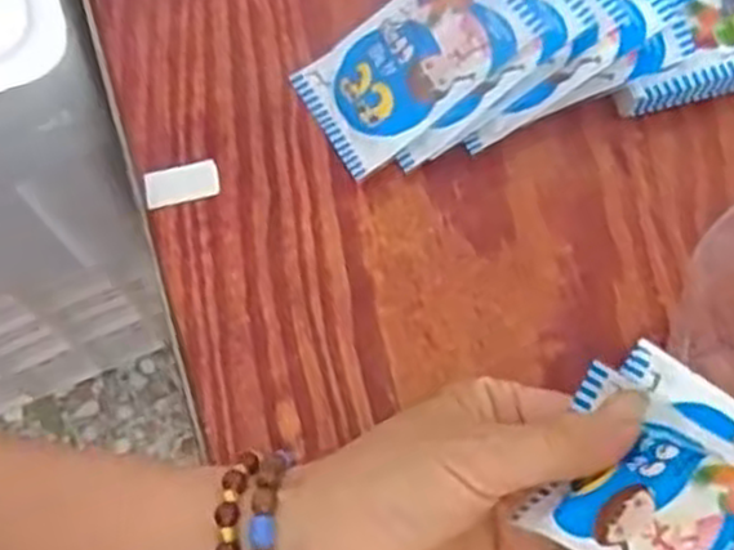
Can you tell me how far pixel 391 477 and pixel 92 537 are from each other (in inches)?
3.81

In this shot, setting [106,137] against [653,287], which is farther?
[106,137]

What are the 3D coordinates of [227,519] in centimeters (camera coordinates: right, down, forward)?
(-4.3, 7.6, 30.7)

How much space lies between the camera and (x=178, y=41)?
0.458m

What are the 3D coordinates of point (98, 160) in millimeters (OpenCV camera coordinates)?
(-141, -61, 515)

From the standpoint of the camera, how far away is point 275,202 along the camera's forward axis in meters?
0.424

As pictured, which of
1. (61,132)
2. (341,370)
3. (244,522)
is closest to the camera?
(244,522)

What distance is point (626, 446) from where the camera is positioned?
296 mm

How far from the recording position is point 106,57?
1.490 feet

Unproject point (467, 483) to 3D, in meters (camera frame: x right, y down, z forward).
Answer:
(0.032, 0.065, 0.305)

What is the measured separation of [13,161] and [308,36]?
0.161 m

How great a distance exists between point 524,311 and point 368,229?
0.076 meters

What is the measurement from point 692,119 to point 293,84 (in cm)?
18.4

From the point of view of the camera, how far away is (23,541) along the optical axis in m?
0.314

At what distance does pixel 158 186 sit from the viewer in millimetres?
431

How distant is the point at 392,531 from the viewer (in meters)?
0.305

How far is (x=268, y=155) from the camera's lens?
43.3 cm

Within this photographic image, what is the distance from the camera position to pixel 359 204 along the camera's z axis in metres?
0.423

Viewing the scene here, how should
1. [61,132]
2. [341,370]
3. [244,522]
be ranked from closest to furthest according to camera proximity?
[244,522] → [341,370] → [61,132]

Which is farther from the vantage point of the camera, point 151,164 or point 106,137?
point 106,137

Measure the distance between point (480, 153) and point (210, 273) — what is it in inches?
5.06

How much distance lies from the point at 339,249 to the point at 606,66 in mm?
139
